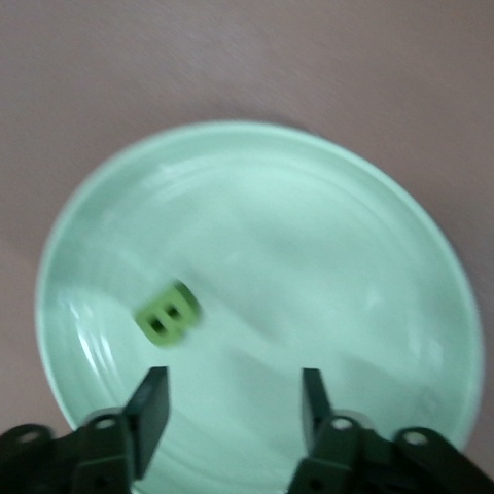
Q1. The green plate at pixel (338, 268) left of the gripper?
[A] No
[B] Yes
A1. [A] No

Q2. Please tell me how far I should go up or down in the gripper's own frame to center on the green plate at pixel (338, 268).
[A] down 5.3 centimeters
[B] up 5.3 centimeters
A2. [B] up 5.3 centimeters

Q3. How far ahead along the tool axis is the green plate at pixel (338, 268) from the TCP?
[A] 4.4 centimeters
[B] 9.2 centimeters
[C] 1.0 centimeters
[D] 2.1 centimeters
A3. [D] 2.1 centimeters

